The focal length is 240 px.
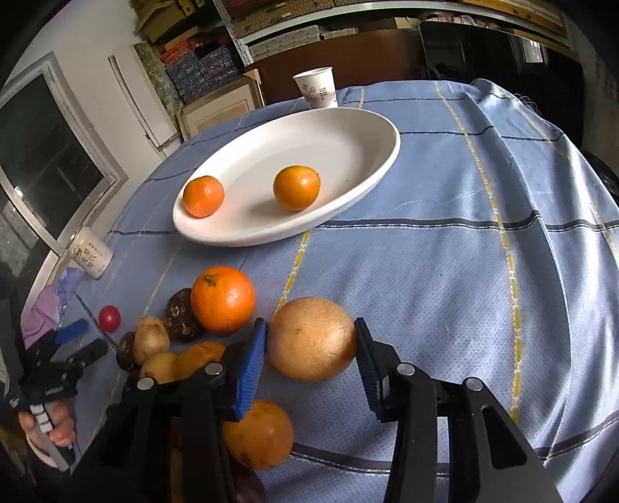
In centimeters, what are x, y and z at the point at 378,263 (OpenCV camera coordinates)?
(4.6, 0.0, 15.8)

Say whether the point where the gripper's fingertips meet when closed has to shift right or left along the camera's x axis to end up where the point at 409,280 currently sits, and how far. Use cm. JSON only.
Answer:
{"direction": "right", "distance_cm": 6.2}

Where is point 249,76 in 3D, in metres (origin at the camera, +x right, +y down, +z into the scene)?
(-0.330, -1.003, 0.953)

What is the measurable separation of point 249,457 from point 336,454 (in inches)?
1.75

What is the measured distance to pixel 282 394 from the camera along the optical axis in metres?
0.125

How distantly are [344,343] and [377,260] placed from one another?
0.245 ft

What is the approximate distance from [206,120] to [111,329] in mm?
1436

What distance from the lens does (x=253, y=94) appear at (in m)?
1.021

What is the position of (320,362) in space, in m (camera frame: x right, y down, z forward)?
(0.004, 0.044, 0.100)

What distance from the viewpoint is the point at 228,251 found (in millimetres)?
211

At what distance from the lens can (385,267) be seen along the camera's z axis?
15.5 cm

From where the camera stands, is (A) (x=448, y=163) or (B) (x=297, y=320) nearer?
(B) (x=297, y=320)

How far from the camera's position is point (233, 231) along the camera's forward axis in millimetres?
209

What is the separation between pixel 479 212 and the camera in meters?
0.154

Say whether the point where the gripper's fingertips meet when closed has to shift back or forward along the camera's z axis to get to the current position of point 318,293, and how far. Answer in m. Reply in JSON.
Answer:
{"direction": "forward", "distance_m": 0.030}

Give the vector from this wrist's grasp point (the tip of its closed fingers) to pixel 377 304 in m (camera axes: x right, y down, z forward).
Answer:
(0.040, -0.012, 0.012)

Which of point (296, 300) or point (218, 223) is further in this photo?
point (218, 223)

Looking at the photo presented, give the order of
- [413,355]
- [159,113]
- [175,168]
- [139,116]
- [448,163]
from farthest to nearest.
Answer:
[159,113] → [139,116] → [175,168] → [448,163] → [413,355]

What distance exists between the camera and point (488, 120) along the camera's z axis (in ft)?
0.681

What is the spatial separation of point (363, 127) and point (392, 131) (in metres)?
0.063

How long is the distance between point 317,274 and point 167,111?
1728mm

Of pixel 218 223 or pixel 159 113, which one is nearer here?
pixel 218 223

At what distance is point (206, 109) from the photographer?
112.2 centimetres

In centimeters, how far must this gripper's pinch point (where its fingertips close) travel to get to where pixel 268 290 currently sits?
5.7

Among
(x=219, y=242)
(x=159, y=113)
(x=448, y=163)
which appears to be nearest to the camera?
(x=219, y=242)

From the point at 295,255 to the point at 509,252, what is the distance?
0.164 metres

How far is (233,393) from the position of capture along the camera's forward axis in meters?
0.069
